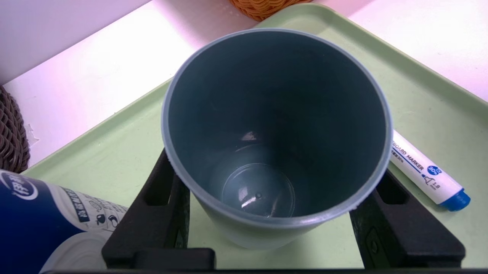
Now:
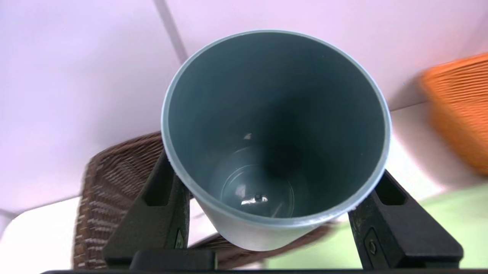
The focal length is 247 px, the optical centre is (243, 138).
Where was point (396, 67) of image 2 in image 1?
out of view
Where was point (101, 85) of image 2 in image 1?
out of view
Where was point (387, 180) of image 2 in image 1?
on the gripper
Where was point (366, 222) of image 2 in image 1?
on the gripper
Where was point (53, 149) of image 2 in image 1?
out of view
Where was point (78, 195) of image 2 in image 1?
out of view
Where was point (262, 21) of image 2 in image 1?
out of view
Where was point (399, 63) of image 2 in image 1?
out of view
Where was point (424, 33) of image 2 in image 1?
out of view
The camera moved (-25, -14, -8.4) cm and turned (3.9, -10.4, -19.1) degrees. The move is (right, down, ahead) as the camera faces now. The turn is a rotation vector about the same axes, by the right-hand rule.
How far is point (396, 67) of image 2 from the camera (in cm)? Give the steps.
Match in image 1: out of view, so can't triangulate
Estimated depth: about 36.5 cm
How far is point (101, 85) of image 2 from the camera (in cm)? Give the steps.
Match in image 1: out of view, so can't triangulate
Estimated depth: about 29.5 cm
